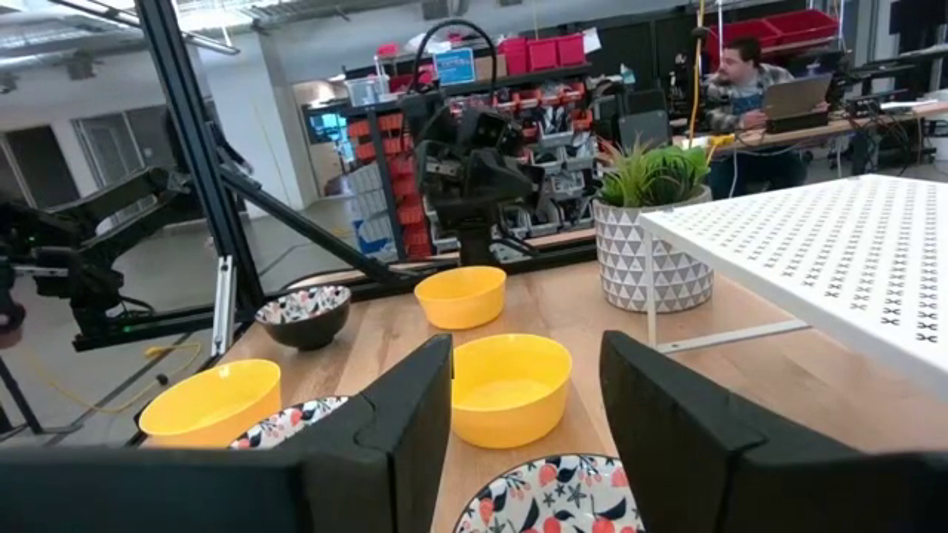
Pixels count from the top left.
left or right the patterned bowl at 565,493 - right
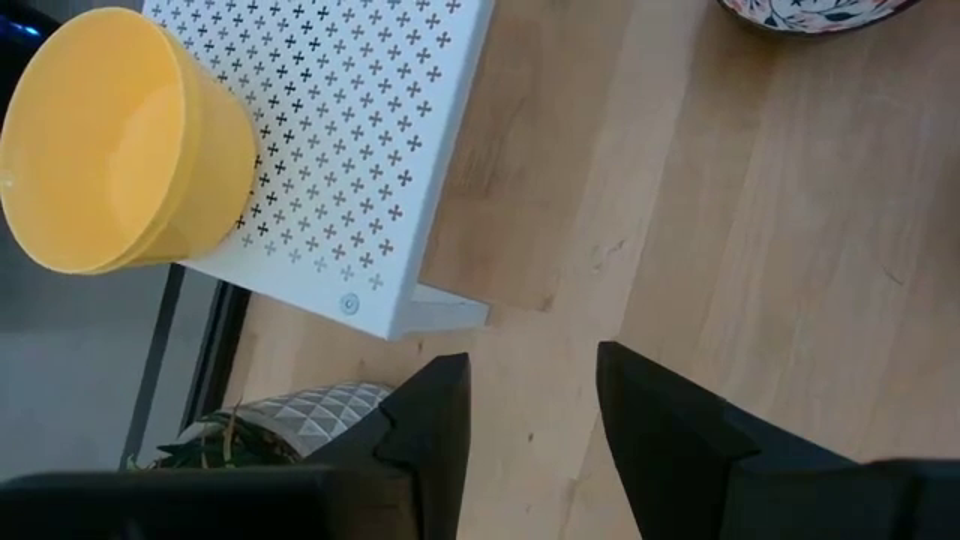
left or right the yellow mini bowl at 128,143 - left
